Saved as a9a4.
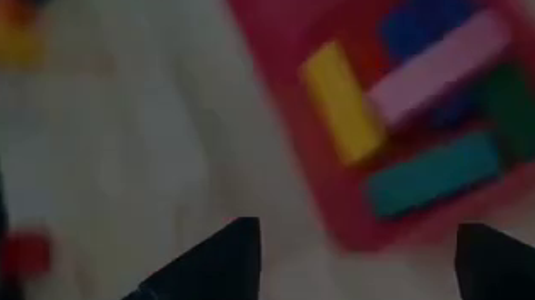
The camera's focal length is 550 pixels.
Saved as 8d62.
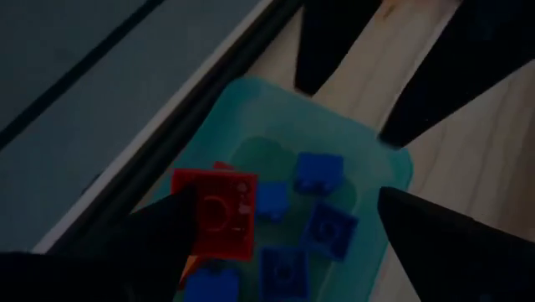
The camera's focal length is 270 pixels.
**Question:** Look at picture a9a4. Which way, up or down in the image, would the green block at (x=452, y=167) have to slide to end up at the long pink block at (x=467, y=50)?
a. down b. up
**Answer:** b

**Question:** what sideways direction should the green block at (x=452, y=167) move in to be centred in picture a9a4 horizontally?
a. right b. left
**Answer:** b

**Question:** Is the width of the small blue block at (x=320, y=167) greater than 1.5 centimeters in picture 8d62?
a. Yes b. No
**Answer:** a

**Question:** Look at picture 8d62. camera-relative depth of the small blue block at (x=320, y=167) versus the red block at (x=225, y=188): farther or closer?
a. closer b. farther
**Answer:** b

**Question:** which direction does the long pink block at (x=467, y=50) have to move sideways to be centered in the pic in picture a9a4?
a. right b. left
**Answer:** b

